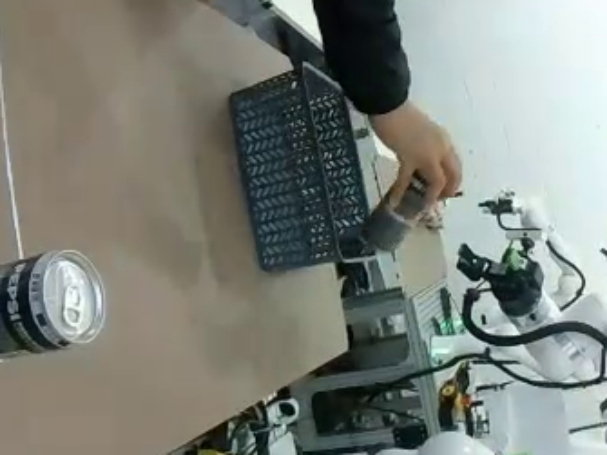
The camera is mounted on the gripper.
[request] which is deeper the basket or the dark can near 37,305
Tell me briefly.
[reply] Probably the basket.
[request] Would you mind estimating how wide the basket is? [centimeters] Tell me briefly.
[reply] 17.2 cm wide.
[request] Guess the length of the basket. [centimeters] Tell me briefly.
[reply] It measures roughly 28.8 cm.
